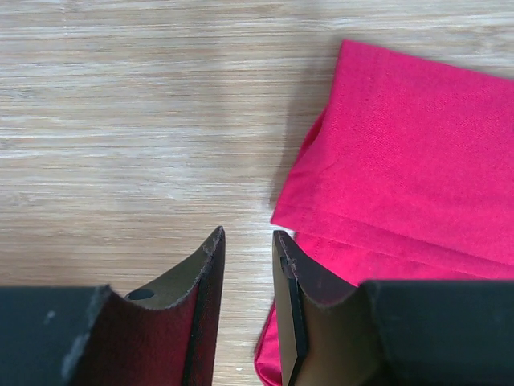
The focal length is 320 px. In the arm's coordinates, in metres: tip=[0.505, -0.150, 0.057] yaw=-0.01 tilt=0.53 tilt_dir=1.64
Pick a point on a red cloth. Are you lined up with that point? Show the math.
Red cloth: at (398, 189)
Where the gripper would land: (254, 203)
Offset right in the image: about 0.080 m
Offset up in the image: about 0.013 m
Image right, in the arm's axes = (cos(yaw), sin(yaw)) = (cos(-0.01), sin(-0.01)) = (1.000, -0.010)
Image up, in the arm's axes = (-sin(yaw), cos(yaw)) = (0.010, 1.000)
Move = offset right * image right + offset up * image up = 0.080 * (1.000, -0.010) + 0.013 * (0.010, 1.000) = (0.080, 0.012) m
Target = tip + move = (0.505, -0.150) + (0.080, 0.012) = (0.585, -0.138) m
Distance to move = sqrt(0.080^2 + 0.012^2) = 0.081 m
Lined up (within 0.02 m)? 0.081 >= 0.02, so no
